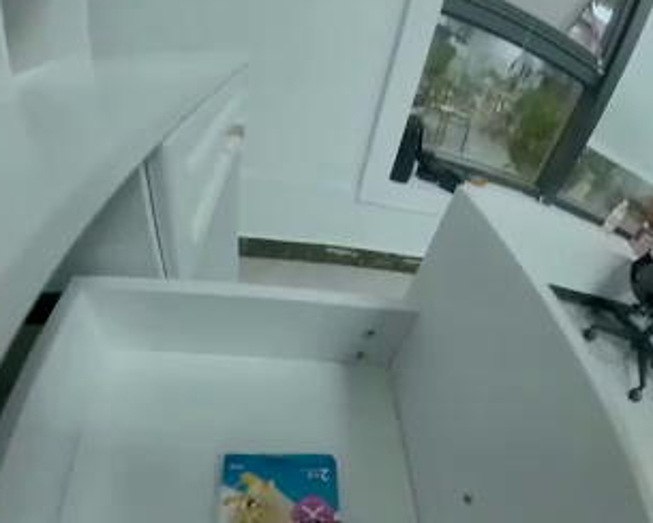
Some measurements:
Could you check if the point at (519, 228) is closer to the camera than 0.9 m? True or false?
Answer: False.
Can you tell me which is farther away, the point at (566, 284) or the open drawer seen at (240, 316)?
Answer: point at (566, 284)
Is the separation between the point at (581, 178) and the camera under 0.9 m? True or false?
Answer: False.
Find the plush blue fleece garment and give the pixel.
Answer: Not found.
